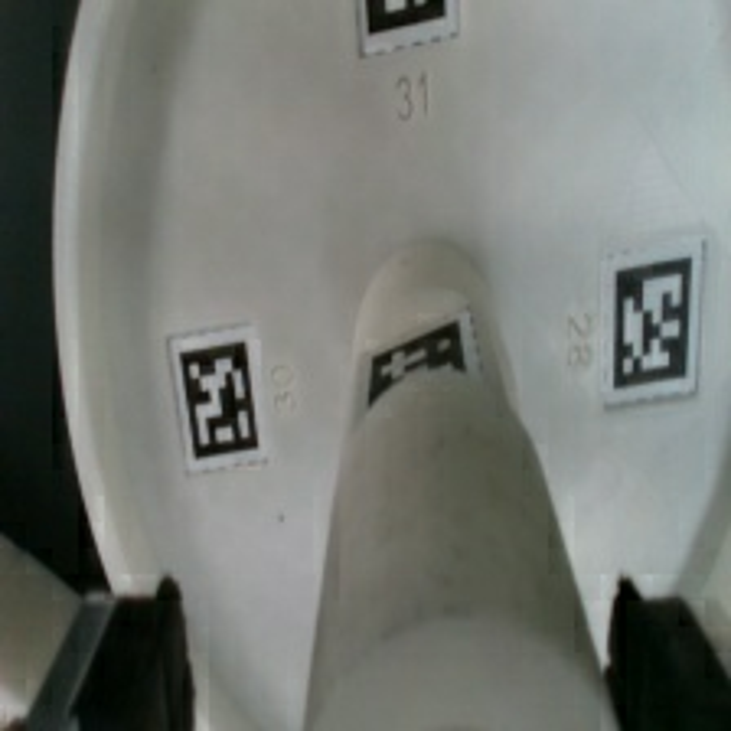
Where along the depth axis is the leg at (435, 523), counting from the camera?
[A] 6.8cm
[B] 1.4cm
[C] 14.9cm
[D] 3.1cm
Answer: [A] 6.8cm
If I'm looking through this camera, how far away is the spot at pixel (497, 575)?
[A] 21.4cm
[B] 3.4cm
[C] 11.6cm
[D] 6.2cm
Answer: [D] 6.2cm
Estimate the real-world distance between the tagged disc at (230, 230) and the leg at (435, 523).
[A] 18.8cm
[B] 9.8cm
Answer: [B] 9.8cm
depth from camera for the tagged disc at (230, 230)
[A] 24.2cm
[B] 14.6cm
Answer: [B] 14.6cm
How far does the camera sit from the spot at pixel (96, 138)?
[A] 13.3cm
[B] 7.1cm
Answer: [A] 13.3cm
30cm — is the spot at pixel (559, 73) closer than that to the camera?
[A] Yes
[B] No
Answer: [A] Yes
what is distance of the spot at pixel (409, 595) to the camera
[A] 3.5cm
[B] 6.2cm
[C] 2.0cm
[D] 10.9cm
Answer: [B] 6.2cm
